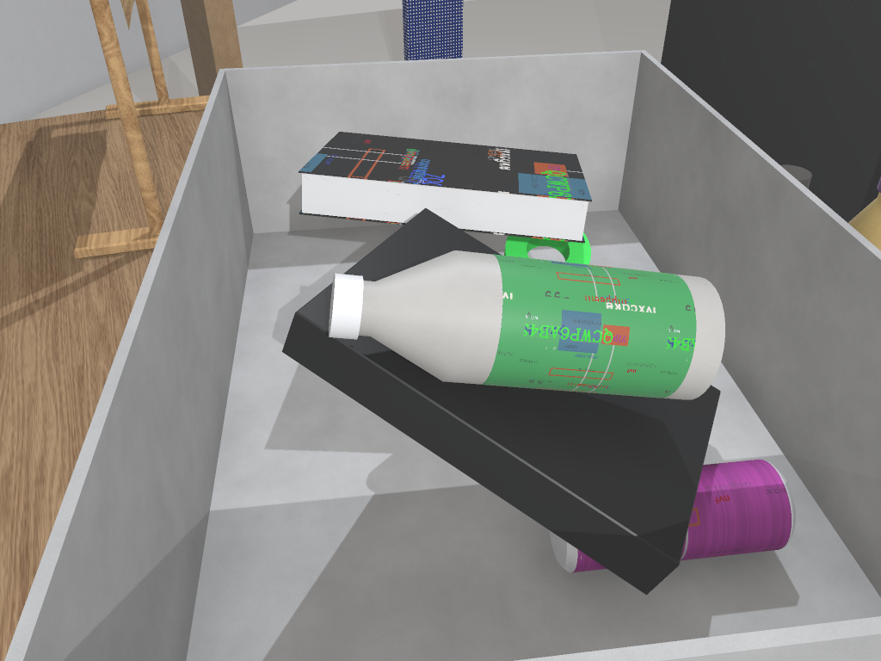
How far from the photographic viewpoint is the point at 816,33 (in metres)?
1.95

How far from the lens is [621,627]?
418mm

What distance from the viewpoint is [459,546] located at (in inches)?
18.21

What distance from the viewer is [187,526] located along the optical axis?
1.407 feet

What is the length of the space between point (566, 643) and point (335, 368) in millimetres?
195

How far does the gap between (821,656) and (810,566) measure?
0.24 meters

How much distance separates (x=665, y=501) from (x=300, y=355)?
0.644 ft

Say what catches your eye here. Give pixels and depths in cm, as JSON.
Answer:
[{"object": "book", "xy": [447, 186], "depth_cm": 51.2}]

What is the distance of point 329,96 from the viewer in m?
0.71

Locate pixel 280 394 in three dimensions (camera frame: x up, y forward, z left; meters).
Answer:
(-0.049, 0.577, 0.123)

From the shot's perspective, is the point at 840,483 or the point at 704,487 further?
the point at 840,483

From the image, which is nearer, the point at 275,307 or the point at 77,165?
the point at 275,307

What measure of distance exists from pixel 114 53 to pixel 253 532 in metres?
0.44

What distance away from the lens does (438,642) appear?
0.41m

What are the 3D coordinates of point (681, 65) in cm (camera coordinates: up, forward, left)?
(85.3, 243.7, -77.8)

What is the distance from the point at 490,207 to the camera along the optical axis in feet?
1.70

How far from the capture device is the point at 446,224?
48.2 cm

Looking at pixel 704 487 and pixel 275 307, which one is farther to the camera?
pixel 275 307
